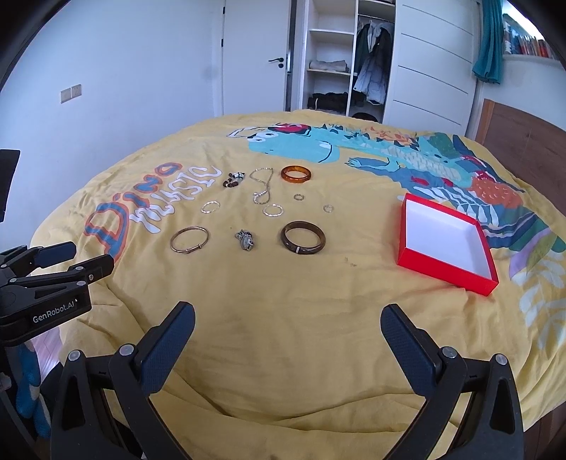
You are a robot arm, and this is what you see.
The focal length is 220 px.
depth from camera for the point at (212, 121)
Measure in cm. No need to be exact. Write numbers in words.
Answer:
One hundred eight centimetres.
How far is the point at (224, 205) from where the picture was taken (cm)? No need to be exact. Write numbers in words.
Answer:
Forty-three centimetres.
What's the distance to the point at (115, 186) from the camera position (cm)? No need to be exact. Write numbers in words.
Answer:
Fifty centimetres.
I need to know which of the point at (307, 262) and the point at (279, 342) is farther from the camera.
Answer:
The point at (307, 262).
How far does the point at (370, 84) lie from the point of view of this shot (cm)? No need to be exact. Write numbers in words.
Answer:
One hundred twenty-five centimetres.
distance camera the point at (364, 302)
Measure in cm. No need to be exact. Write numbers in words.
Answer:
Twenty-seven centimetres.
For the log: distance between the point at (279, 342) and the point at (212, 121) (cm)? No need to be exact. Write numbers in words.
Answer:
One hundred twenty-five centimetres.
